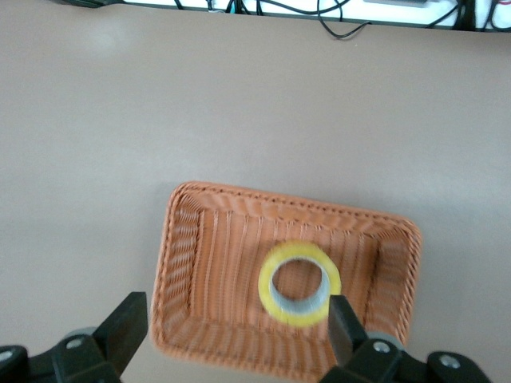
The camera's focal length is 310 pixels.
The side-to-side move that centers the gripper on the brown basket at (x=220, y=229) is 0.047 m to the left.
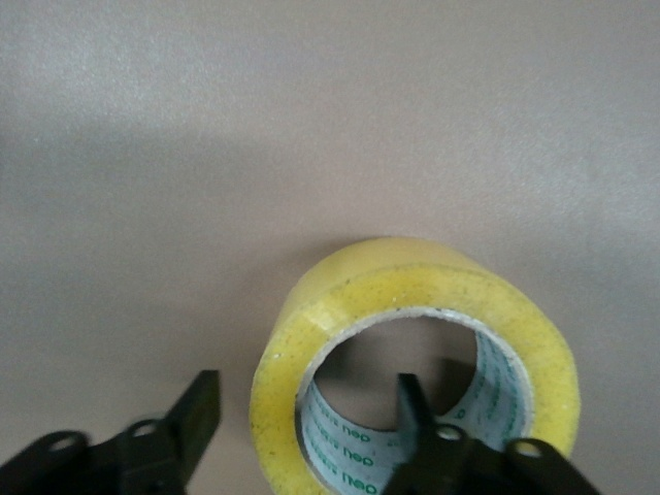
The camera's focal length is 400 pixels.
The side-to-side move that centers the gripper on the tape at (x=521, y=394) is 0.071 m to the right.
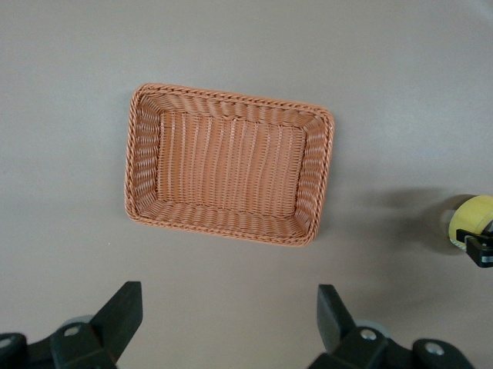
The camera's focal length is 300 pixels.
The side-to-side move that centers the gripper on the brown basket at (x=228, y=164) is 0.029 m to the left.
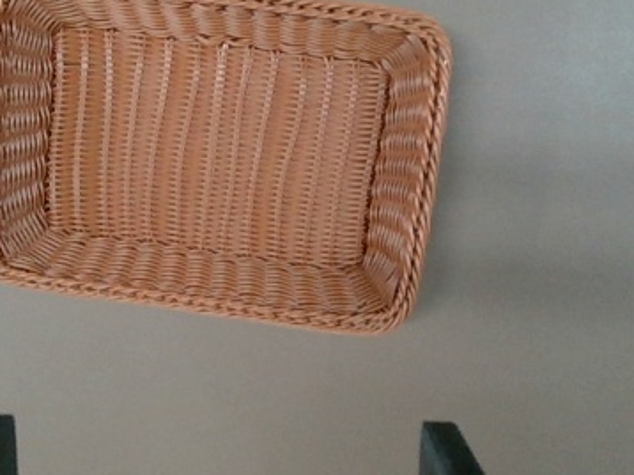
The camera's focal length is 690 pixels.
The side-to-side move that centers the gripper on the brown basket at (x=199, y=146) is 0.043 m to the left.
